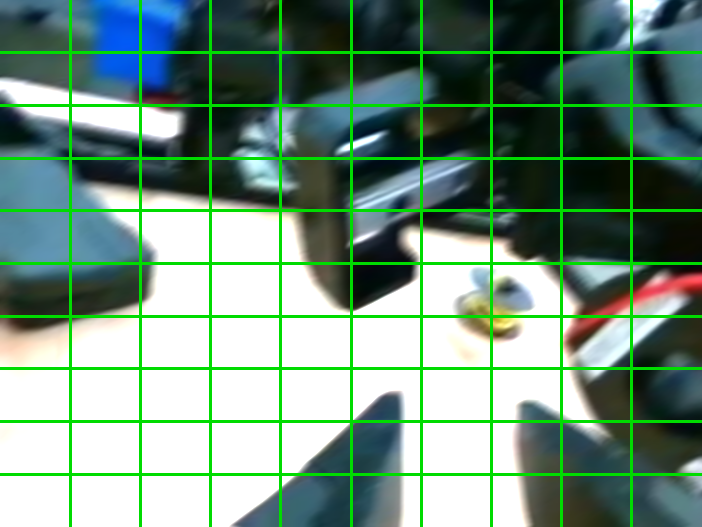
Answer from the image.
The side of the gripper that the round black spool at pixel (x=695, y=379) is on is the right.
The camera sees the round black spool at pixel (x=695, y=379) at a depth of 15.2 cm.
